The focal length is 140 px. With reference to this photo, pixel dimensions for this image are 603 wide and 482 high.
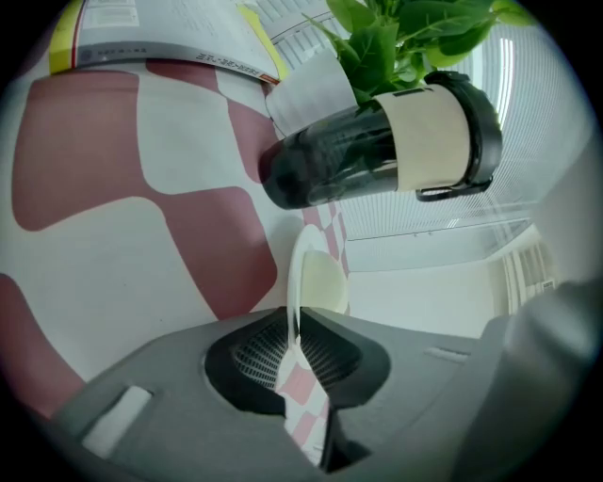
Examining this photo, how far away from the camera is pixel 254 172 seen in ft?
0.384

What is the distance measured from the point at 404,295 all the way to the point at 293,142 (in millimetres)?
2262

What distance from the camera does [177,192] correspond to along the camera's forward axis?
0.061 meters

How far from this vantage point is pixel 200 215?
7.3cm

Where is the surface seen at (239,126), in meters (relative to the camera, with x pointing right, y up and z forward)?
(-0.054, 0.105, 0.104)

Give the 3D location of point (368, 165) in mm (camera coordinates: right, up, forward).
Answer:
(48, 52, 85)

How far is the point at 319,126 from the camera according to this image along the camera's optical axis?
0.093m

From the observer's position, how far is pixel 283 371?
10.7 centimetres

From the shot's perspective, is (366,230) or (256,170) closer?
(256,170)

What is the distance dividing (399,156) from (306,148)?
0.219 feet

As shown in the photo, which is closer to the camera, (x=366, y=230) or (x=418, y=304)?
(x=366, y=230)

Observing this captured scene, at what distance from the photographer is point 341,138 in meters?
0.084

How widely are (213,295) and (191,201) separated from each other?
0.055 metres

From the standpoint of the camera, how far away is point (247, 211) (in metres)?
0.105

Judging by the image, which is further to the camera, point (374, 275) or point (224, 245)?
point (374, 275)

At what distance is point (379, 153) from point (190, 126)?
126 mm

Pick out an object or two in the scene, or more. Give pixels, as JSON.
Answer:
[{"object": "beige band", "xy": [431, 138]}, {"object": "plate", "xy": [297, 273]}]

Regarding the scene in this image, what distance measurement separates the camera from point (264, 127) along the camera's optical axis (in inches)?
5.31
